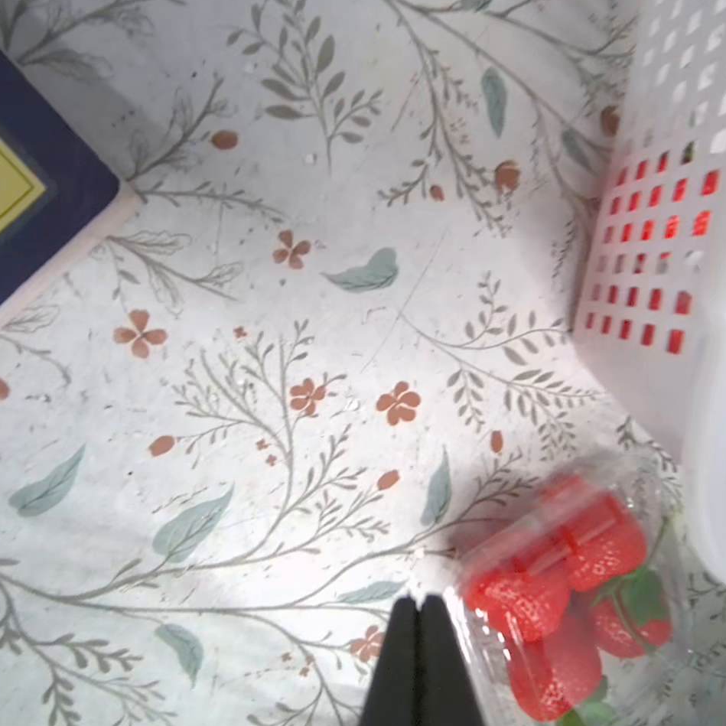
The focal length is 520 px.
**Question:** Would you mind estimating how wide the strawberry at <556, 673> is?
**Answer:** 3.7 centimetres

